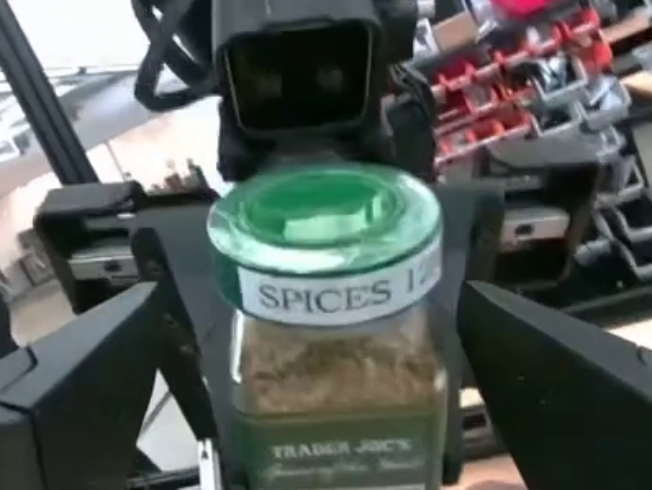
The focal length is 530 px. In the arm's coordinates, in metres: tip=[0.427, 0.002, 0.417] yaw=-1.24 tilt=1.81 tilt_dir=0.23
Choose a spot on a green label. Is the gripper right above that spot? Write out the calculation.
Green label: pixel (356, 459)
Where the gripper would land: (309, 302)
Offset right in the picture ≈ -0.004 m
Offset up in the picture ≈ -0.007 m
Picture right, in the arm's axes = (cos(yaw), sin(yaw)) = (cos(-1.24), sin(-1.24)) = (0.325, -0.946)
Picture up, in the arm's axes = (-sin(yaw), cos(yaw)) = (0.946, 0.325)
Move = offset right × picture right + offset up × picture up = -0.004 × (0.325, -0.946) + (-0.007) × (0.946, 0.325) = (-0.008, 0.002) m
New position = tip + move = (0.427, 0.002) + (-0.008, 0.002) = (0.419, 0.004) m
Length of the move = √((-0.008)² + 0.002²) = 0.008 m
Lined up (within 0.02 m)? 0.008 < 0.02, so yes
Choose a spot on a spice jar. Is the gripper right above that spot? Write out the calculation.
Spice jar: pixel (323, 231)
Where the gripper would land: (309, 302)
Offset right in the picture ≈ 0.007 m
Offset up in the picture ≈ -0.010 m, ignoring height (the point only appears above the landing spot because of the viewpoint)
Picture right, in the arm's axes = (cos(yaw), sin(yaw)) = (cos(-1.24), sin(-1.24)) = (0.325, -0.946)
Picture up, in the arm's axes = (-sin(yaw), cos(yaw)) = (0.946, 0.325)
Move = offset right × picture right + offset up × picture up = 0.007 × (0.325, -0.946) + (-0.010) × (0.946, 0.325) = (-0.007, -0.010) m
New position = tip + move = (0.427, 0.002) + (-0.007, -0.010) = (0.420, -0.008) m
Length of the move = √((-0.007)² + (-0.010)²) = 0.012 m
Lined up (within 0.02 m)? 0.012 < 0.02, so yes
